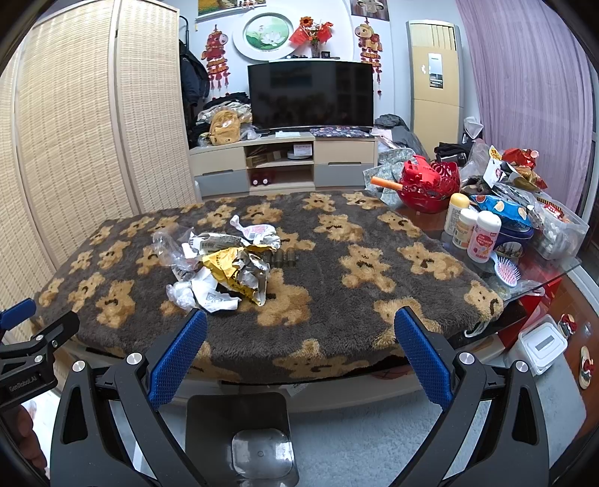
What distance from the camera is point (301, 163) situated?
165.5 centimetres

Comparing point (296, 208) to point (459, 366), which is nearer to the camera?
point (459, 366)

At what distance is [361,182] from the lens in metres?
1.715

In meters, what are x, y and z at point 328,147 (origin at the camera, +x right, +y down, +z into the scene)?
(0.219, -0.719, 1.563)

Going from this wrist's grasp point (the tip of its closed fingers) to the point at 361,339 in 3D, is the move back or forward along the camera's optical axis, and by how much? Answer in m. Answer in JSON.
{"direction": "forward", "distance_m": 0.151}

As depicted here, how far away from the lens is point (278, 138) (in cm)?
156.2

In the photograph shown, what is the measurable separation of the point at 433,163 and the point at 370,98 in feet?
4.844

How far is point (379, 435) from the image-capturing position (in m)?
0.424

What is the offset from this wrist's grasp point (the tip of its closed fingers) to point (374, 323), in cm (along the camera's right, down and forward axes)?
(10.3, 7.1, 16.6)

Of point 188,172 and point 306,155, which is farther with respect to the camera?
point 306,155

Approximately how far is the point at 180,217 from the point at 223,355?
503mm

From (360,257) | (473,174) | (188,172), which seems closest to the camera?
(360,257)

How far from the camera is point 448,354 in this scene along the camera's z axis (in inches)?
2.61

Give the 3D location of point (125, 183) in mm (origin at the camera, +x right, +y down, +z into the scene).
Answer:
(-724, -263, 738)

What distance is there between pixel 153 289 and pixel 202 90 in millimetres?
1967

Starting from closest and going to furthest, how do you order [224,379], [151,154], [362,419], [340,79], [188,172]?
[224,379] < [362,419] < [151,154] < [188,172] < [340,79]

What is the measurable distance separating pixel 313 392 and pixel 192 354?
52.7 centimetres

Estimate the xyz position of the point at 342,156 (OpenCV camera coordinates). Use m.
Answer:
(0.323, -0.667, 1.603)

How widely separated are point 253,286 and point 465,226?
46.0 cm

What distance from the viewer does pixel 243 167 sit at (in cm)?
163.0

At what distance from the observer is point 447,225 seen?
1.614ft

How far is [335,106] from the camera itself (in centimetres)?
172.0

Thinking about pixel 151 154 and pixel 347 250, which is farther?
pixel 151 154

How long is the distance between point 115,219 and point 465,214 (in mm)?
1127

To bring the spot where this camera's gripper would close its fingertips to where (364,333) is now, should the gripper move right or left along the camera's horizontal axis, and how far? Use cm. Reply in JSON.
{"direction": "right", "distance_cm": 8.6}

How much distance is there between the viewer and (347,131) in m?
1.650

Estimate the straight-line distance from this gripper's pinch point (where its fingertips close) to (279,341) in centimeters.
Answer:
18.1
